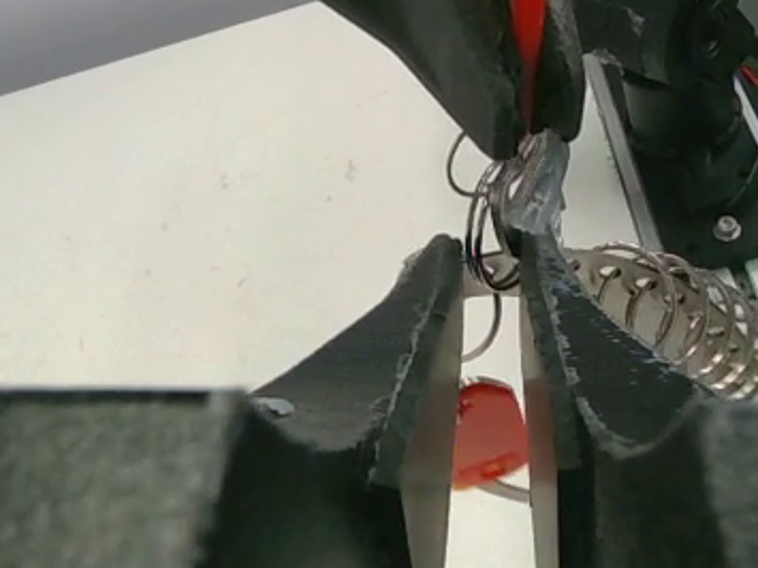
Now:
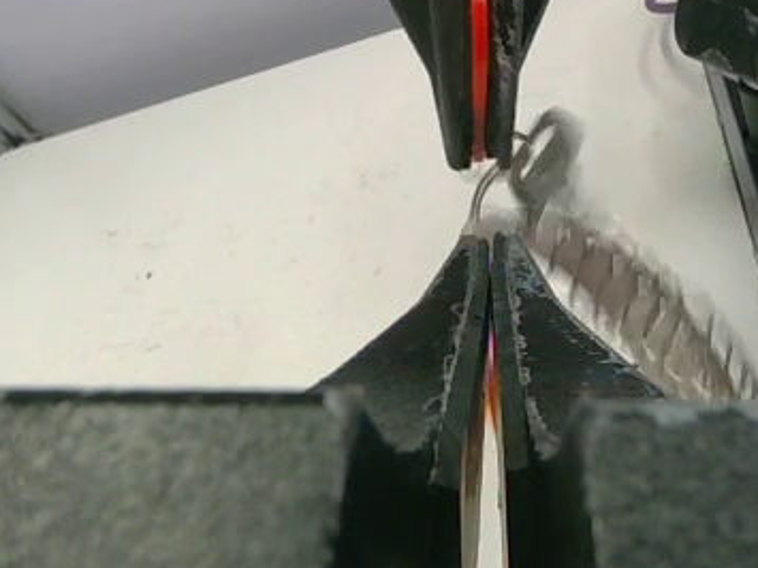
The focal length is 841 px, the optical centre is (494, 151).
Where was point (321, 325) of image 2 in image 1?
[178, 344]
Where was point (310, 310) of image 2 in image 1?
[166, 328]
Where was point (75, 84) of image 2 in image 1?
out of view
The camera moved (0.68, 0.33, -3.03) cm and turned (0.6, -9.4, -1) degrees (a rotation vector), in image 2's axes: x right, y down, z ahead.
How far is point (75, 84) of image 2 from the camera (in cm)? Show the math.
Same point in image 1: out of view, so can't triangulate
Estimated depth ≈ 87.6 cm
